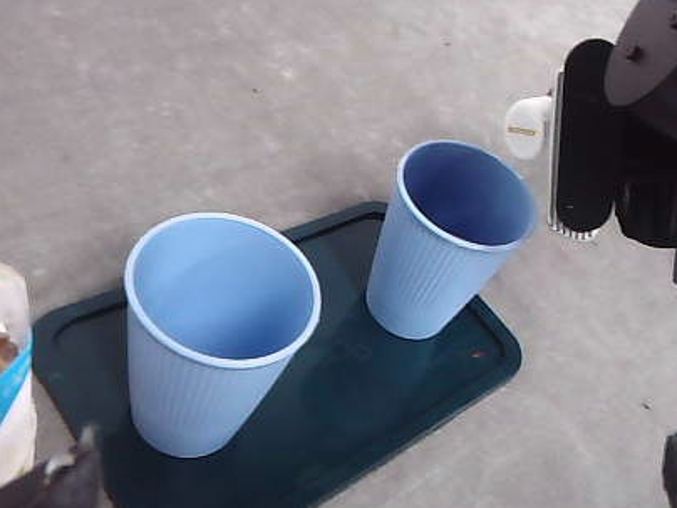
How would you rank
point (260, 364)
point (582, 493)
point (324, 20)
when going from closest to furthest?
1. point (260, 364)
2. point (582, 493)
3. point (324, 20)

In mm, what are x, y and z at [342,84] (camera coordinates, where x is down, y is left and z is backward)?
(-143, -4, -649)

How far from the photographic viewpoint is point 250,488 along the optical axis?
15.38 inches

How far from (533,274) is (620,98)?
1.010ft

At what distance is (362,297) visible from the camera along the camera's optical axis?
0.497 m

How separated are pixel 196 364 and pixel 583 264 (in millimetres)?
380

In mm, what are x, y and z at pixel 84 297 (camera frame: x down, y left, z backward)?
(25, 143, -441)

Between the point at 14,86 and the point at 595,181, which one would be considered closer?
the point at 595,181

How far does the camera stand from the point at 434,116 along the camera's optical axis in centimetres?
66.0

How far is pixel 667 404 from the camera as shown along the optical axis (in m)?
0.518

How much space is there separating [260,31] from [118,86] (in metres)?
0.151

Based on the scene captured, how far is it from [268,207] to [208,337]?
15.5 cm

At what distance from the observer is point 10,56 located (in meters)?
0.551

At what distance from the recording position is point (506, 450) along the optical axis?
45.4 cm

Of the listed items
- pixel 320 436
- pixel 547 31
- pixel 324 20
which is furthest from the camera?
pixel 547 31

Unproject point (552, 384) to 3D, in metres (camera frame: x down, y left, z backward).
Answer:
(0.087, -0.143, -0.499)

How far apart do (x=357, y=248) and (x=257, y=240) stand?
0.559 feet

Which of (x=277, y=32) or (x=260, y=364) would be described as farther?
(x=277, y=32)

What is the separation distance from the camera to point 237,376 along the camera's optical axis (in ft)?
1.030

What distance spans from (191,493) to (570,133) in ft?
0.814

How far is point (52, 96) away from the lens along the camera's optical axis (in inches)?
21.12

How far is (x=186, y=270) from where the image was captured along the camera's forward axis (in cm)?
36.6

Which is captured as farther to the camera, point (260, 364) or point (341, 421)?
point (341, 421)
